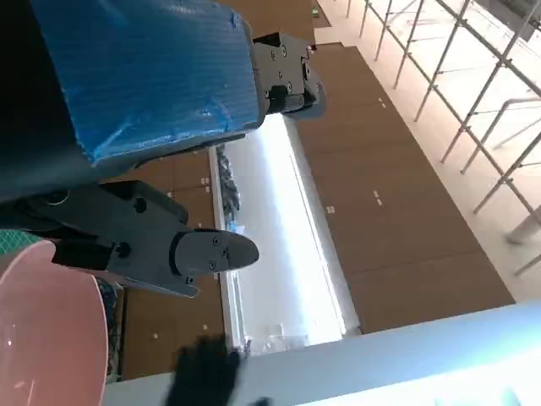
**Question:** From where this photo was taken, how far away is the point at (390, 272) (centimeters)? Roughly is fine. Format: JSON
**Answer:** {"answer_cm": 194}

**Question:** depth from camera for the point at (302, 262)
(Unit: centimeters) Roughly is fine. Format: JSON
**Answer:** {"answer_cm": 206}

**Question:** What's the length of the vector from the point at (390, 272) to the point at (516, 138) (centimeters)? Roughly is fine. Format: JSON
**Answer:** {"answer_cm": 181}

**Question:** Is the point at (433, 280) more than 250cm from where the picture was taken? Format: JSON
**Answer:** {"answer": false}

